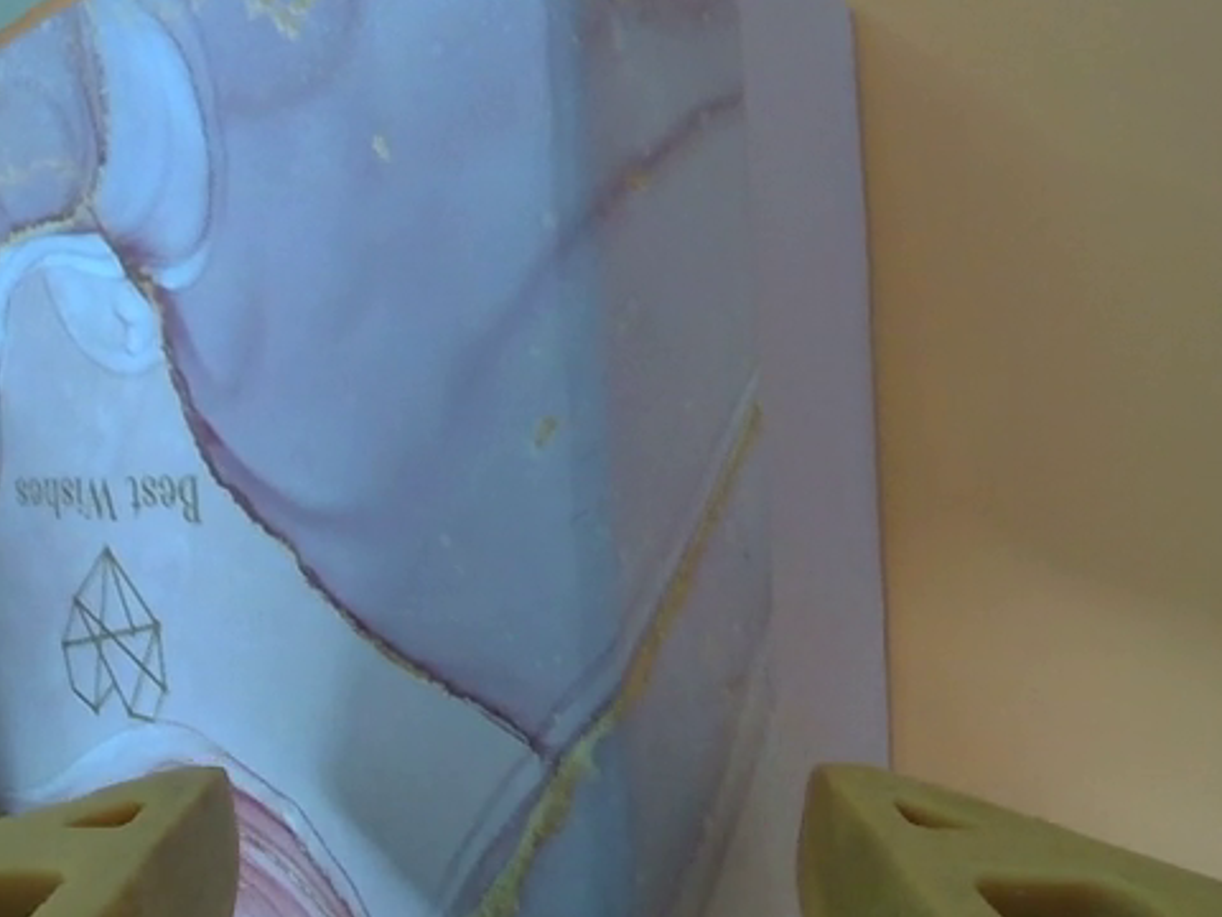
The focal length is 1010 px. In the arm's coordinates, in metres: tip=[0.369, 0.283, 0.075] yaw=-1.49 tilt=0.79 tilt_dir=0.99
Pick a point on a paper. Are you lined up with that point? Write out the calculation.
Paper: at (1080, 227)
Where the gripper would land if lowered vertically: (520, 811)
Gap right in the image ≈ 0.036 m
Gap up in the image ≈ 0.059 m
Image right, in the arm's axes = (cos(yaw), sin(yaw)) = (cos(-1.49), sin(-1.49)) = (0.081, -0.997)
Image up, in the arm's axes = (-sin(yaw), cos(yaw)) = (0.997, 0.081)
Move = gap right · image right + gap up · image up = 0.036 · (0.081, -0.997) + 0.059 · (0.997, 0.081) = (0.062, -0.031) m
Goal = tip + move = (0.369, 0.283) + (0.062, -0.031) = (0.431, 0.252) m
Length of the move = √(0.062² + (-0.031)²) = 0.069 m
Lined up (within 0.02 m)? 0.069 ≥ 0.02, so no
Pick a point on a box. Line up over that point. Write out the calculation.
Box: at (469, 355)
Where the gripper would land if lowered vertically: (520, 811)
Gap right in the image ≈ 0.002 m
Gap up in the image ≈ 0.042 m
Image right, in the arm's axes = (cos(yaw), sin(yaw)) = (cos(-1.49), sin(-1.49)) = (0.081, -0.997)
Image up, in the arm's axes = (-sin(yaw), cos(yaw)) = (0.997, 0.081)
Move = gap right · image right + gap up · image up = 0.002 · (0.081, -0.997) + 0.042 · (0.997, 0.081) = (0.042, 0.001) m
Goal = tip + move = (0.369, 0.283) + (0.042, 0.001) = (0.411, 0.284) m
Length of the move = √(0.042² + 0.001²) = 0.042 m
Already lined up (within 0.02 m)? 0.042 ≥ 0.02, so no
